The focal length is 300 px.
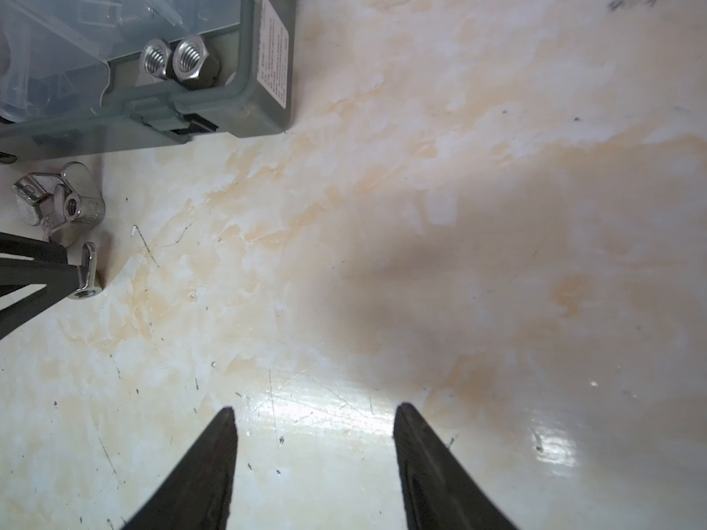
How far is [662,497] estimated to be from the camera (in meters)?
0.119

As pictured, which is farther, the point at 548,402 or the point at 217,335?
the point at 217,335

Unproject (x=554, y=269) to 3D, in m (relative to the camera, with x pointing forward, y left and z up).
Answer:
(0.127, -0.078, -0.002)

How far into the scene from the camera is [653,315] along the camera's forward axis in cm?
12.0

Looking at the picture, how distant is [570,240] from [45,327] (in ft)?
1.116

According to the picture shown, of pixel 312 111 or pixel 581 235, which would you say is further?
pixel 312 111

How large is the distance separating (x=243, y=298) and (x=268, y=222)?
0.042 m

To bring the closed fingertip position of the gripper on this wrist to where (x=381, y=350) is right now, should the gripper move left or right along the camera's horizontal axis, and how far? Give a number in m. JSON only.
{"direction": "right", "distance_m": 0.023}

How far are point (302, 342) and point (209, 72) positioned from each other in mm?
150

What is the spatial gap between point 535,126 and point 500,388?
100mm

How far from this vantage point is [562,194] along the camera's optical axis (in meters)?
0.127

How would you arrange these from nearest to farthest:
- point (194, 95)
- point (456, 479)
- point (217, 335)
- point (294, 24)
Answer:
1. point (456, 479)
2. point (194, 95)
3. point (294, 24)
4. point (217, 335)

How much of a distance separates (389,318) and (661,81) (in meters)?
0.129

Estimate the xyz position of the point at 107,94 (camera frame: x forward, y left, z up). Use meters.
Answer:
(0.186, 0.172, 0.111)

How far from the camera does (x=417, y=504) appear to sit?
8.5cm

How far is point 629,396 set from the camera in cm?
12.1

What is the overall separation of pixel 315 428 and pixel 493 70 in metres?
0.174

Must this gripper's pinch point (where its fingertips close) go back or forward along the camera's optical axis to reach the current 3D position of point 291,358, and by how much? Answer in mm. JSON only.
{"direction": "forward", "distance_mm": 59}

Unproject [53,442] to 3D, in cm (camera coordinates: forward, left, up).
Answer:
(20.2, 22.8, -12.7)

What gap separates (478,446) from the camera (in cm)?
13.3

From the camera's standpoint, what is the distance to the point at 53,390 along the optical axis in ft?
0.667

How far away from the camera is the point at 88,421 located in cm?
19.3

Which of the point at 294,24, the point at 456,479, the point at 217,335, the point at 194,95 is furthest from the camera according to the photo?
the point at 217,335

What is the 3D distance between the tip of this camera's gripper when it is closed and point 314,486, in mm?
78

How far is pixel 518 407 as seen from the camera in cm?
12.9

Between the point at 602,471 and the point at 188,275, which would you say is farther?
the point at 188,275

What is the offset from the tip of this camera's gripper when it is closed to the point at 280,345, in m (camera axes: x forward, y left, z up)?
(0.060, 0.029, 0.009)
